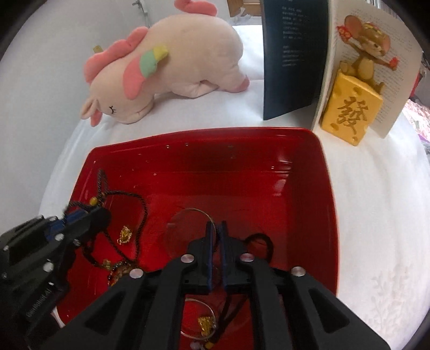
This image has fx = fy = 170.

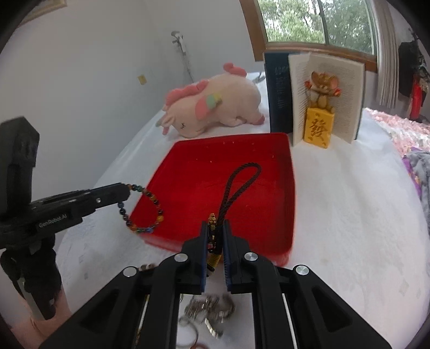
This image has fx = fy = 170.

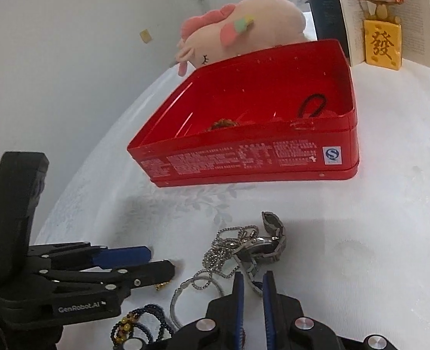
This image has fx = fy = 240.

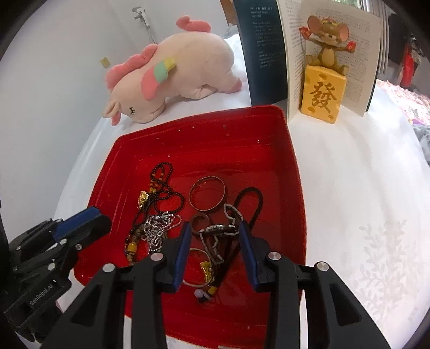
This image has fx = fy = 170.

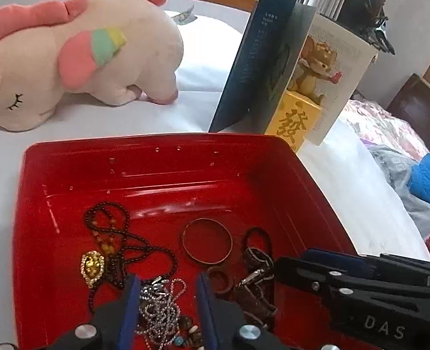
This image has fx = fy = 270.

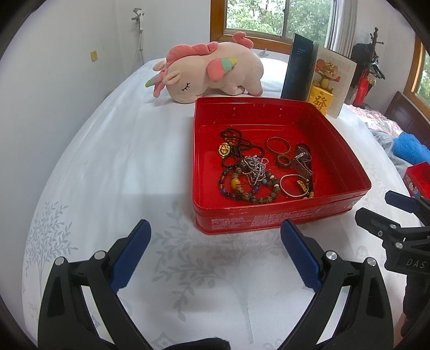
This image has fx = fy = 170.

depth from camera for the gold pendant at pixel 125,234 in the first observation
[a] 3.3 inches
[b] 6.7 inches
b

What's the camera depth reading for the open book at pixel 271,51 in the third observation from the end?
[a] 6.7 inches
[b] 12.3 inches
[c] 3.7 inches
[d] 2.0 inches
a

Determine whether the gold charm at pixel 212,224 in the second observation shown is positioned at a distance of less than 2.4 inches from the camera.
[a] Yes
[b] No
b

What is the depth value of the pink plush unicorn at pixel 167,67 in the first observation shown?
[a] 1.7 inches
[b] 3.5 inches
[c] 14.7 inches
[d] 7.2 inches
d

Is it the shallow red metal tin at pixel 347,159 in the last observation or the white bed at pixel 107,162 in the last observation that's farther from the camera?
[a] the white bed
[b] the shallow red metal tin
a

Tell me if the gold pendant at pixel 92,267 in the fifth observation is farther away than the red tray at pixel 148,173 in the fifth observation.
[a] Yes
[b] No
b

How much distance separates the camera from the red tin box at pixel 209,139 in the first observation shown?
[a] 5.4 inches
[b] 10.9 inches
a

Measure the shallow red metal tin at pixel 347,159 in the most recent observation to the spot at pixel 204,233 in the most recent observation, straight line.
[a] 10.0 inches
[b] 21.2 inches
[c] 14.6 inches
a

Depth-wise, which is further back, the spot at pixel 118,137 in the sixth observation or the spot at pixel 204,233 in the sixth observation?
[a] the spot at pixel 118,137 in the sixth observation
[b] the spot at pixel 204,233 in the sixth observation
a

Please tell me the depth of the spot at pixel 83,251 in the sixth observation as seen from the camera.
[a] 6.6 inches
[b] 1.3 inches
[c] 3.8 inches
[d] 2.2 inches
a

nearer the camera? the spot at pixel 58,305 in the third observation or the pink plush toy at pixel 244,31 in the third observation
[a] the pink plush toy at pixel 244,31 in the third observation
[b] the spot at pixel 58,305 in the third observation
b

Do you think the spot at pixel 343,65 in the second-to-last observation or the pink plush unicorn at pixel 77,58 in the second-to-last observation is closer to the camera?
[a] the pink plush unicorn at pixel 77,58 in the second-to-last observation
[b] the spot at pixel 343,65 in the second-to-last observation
a

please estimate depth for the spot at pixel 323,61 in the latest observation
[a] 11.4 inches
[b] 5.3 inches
a

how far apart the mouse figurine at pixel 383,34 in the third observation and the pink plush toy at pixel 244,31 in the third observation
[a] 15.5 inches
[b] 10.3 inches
b

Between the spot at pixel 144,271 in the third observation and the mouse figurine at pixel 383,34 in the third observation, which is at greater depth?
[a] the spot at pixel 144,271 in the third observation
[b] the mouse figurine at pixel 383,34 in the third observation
b

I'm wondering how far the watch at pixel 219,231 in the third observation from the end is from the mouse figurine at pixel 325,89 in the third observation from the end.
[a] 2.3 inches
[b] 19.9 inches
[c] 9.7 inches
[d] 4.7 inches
c

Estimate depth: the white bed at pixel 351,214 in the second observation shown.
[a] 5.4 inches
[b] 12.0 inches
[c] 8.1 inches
c

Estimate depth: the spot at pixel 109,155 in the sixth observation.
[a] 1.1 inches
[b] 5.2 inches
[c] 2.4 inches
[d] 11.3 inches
d

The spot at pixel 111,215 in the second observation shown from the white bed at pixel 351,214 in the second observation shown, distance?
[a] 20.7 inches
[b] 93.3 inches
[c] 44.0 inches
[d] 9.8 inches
a

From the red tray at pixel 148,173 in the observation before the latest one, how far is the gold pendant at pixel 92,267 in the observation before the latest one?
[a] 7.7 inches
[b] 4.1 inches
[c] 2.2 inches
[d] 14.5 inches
b

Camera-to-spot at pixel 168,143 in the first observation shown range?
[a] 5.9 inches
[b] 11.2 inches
a

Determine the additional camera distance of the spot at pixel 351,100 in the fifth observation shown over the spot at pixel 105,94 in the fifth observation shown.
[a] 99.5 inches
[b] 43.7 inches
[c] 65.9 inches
c

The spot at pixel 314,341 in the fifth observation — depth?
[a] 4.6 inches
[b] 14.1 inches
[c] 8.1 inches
c

